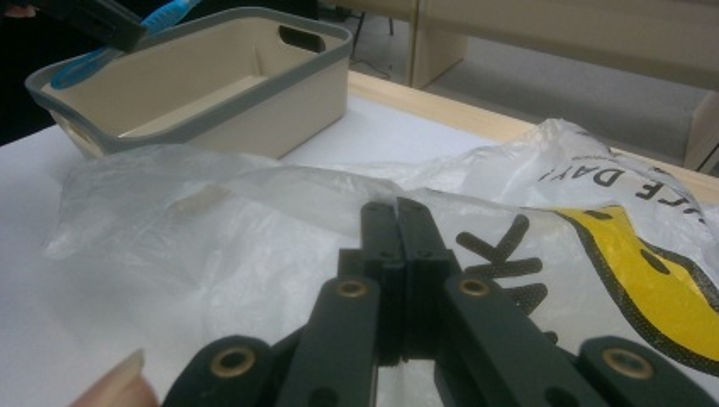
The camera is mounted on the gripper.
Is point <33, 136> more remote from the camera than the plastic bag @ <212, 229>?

Yep

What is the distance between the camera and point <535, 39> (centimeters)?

It's 142.7 centimeters away.

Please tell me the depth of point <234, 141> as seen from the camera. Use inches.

Roughly 12.5 inches.

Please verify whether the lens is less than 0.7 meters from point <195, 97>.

Yep

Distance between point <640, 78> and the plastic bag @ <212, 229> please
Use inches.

approx 99.2 inches

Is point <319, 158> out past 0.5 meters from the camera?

Nope

